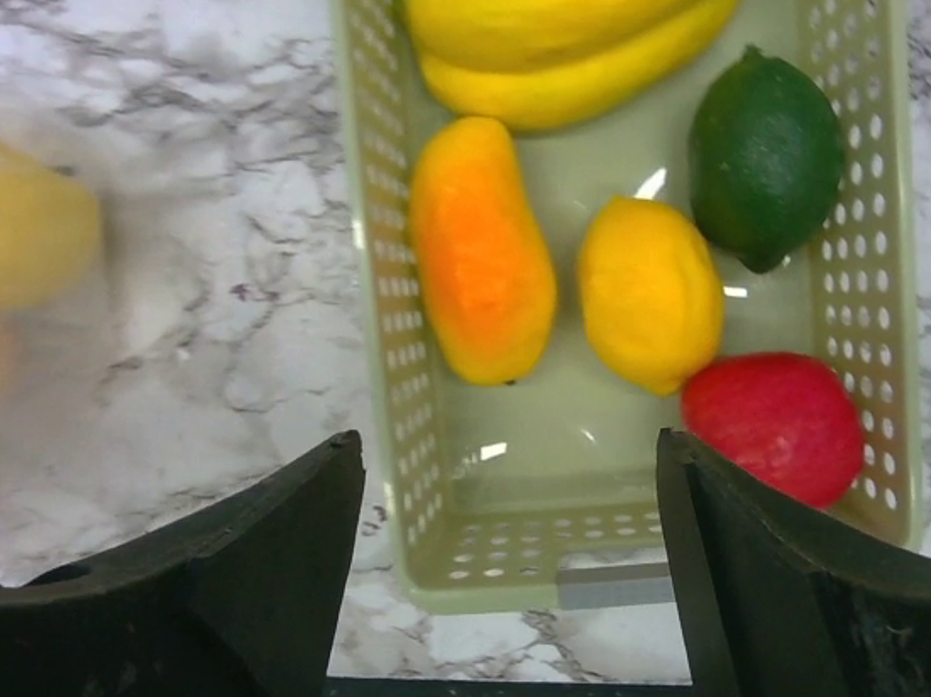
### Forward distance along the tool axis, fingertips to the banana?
18.8 cm

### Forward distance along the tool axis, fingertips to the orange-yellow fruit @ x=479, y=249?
13.6 cm

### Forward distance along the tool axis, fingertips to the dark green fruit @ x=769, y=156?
15.0 cm

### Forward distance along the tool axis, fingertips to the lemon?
11.7 cm

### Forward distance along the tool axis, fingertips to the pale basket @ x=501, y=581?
2.5 cm

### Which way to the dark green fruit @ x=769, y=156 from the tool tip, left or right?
right

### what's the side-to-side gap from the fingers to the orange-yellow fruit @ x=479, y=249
1.8 cm left

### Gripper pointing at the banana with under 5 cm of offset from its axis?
yes

